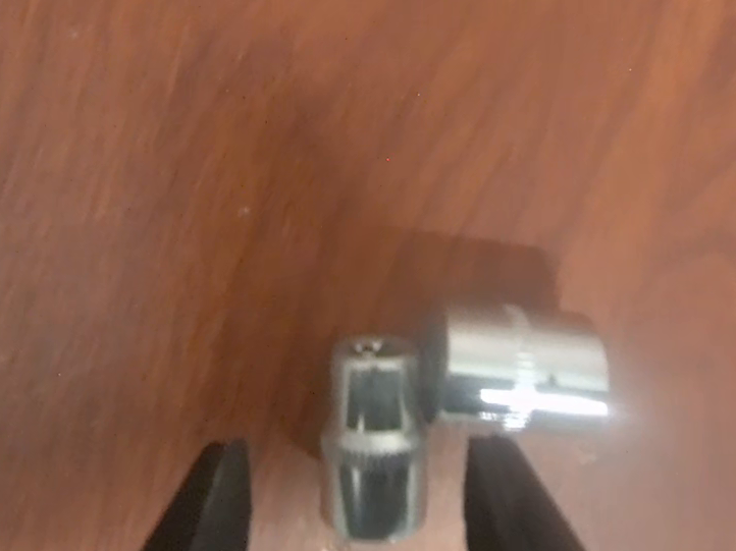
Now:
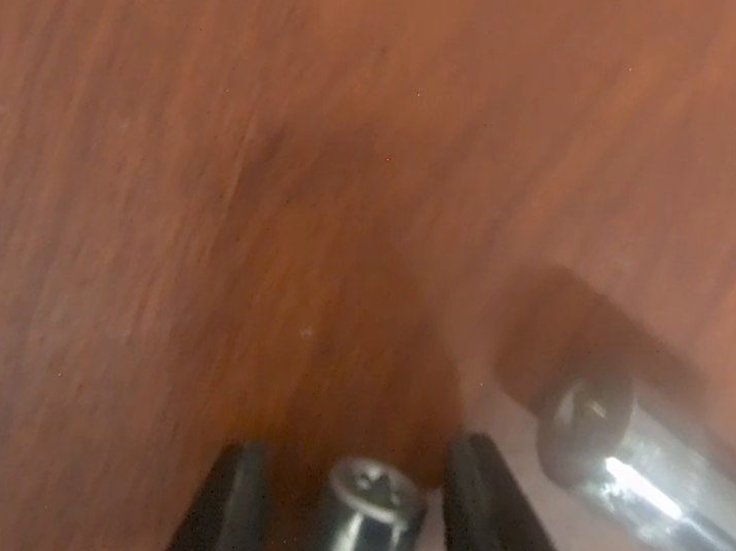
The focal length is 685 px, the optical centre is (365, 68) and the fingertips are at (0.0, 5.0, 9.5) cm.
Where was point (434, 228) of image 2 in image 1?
[350, 113]
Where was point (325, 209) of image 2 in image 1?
[254, 101]
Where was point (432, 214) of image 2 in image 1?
[347, 101]
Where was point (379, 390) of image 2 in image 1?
[311, 260]
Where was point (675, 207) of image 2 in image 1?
[554, 85]
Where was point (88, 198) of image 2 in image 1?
[44, 99]
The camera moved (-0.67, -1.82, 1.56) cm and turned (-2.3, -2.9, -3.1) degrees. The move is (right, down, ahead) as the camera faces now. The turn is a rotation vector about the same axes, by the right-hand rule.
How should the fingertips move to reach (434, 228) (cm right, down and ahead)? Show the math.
In image 1: (350, 113)
Lens distortion: small
Without the rotation = (350, 113) rotated by (2.3, 2.9, 3.1) degrees = (383, 86)
Disparity in y = 86 − 228 = -142 px
Pixels from centre = 86 − 68 = 18 px
Depth = (focal length × move down − pixels from centre × move ahead) / disparity = (685 × (-1.82) − 18 × 1.56) / (-142) = (-1246.7 − 28.08) / (-142) = -1274.78 / (-142) = 9.0 cm
Right of the camera = (x − centre x) × depth / focal length = (434 − 365) × 9.0 / 685 = 0.9 cm
Down from the camera = (y − centre y) × depth / focal length = (228 − 68) × 9.0 / 685 = 2.1 cm
Offset = (right, down, depth) − fingertips = (0.9, 2.1, 9.0) − (0.0, 5.0, 9.5) = (0.9, -2.9, -0.5) cm
Is that point where the fingertips would close? no
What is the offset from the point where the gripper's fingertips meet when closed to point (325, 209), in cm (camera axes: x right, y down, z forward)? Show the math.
In image 1: (254, 101)
Lens distortion: small
Without the rotation = (254, 101) rotated by (2.3, 2.9, 3.1) degrees = (289, 68)
Disparity in y = 68 − 209 = -141 px
Pixels from centre = 68 − 68 = 0 px
Depth = (focal length × move down − pixels from centre × move ahead) / disparity = (685 × (-1.82) − 0 × 1.56) / (-141) = (-1246.7 − 0) / (-141) = -1246.7 / (-141) = 8.8 cm
Right of the camera = (x − centre x) × depth / focal length = (325 − 365) × 8.8 / 685 = -0.5 cm
Down from the camera = (y − centre y) × depth / focal length = (209 − 68) × 8.8 / 685 = 1.8 cm
Offset = (right, down, depth) − fingertips = (-0.5, 1.8, 8.8) − (0.0, 5.0, 9.5) = (-0.5, -3.2, -0.7) cm
Is that point where the fingertips would close? no
